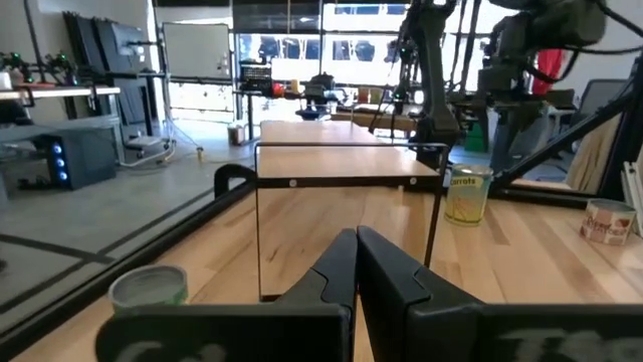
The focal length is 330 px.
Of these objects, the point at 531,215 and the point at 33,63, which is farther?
the point at 33,63

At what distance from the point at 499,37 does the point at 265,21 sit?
429.1 cm

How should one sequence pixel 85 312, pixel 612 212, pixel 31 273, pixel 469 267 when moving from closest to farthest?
1. pixel 85 312
2. pixel 469 267
3. pixel 612 212
4. pixel 31 273

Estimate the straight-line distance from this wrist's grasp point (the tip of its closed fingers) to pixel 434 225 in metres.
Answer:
0.296

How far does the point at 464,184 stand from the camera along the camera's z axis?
568mm

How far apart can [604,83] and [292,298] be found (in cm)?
380.9

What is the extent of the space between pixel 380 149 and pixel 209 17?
479.5cm

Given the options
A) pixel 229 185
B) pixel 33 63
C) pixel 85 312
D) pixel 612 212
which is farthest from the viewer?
pixel 33 63

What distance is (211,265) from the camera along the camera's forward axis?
433 millimetres

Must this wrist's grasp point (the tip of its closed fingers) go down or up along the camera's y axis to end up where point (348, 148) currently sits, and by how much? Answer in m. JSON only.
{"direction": "up", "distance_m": 0.070}

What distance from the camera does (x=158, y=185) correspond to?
314.5 centimetres

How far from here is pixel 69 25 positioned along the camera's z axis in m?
3.610

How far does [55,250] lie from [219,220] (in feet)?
6.780

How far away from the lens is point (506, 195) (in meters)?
0.705

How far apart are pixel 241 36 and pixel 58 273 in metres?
3.505

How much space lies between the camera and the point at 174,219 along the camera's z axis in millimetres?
2451

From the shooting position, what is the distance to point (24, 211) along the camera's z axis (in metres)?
2.488

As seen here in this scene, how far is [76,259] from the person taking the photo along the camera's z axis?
1891 mm

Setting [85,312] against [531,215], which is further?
[531,215]

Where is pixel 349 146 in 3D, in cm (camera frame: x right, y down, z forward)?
(3.4, -5.3, 45.2)

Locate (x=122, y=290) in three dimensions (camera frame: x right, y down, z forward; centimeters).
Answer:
(-18.5, 9.6, 29.5)

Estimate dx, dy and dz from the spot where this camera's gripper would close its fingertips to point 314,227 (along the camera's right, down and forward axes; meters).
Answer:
(-0.027, 0.054, 0.445)

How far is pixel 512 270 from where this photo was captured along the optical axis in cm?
44.7

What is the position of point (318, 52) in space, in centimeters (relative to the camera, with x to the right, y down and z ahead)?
(-7.3, -167.0, 412.5)

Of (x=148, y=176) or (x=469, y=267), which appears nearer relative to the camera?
(x=469, y=267)

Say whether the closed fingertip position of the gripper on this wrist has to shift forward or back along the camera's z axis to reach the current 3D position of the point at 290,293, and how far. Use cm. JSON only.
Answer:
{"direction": "back", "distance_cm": 4.5}

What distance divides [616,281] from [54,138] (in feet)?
11.999
